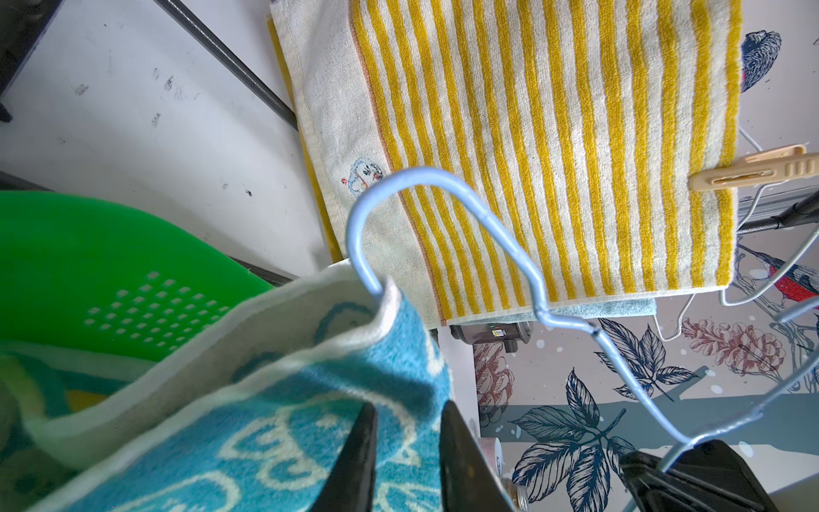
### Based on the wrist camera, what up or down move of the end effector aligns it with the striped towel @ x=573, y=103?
8.3 cm up

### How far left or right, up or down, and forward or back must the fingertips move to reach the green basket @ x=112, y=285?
13.9 cm left, 1.3 cm up, 5.1 cm forward

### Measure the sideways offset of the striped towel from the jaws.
11.8 cm right

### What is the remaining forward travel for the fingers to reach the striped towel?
16.5 cm

